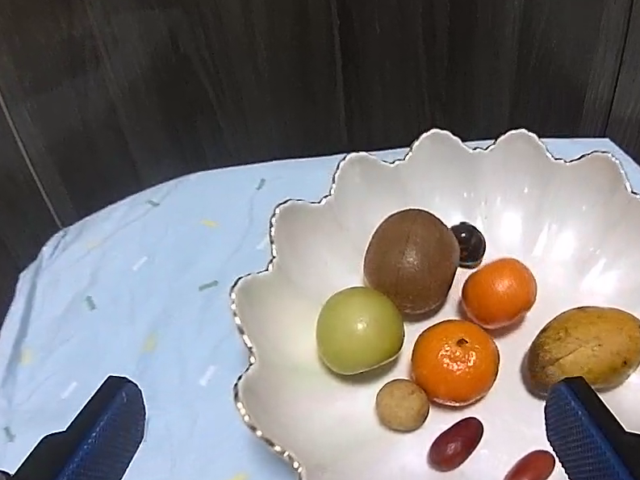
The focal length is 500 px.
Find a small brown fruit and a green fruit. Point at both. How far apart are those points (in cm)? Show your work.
Small brown fruit: at (403, 404), depth ≈ 23.6 cm
Green fruit: at (359, 331), depth ≈ 24.7 cm
Offset in the image plane ≈ 4.2 cm
Depth offset = 24.7 - 23.6 = 1.1 cm
Distance = √(offset in the image plane² + depth offset²) = √(4.2² + 1.1²) = 4.3 cm
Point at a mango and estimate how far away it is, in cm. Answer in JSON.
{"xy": [587, 348], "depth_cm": 23.6}
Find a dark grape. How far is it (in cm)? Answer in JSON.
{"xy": [466, 243], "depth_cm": 31.2}
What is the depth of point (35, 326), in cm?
30.4
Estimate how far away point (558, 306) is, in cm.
29.8
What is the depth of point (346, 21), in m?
0.626
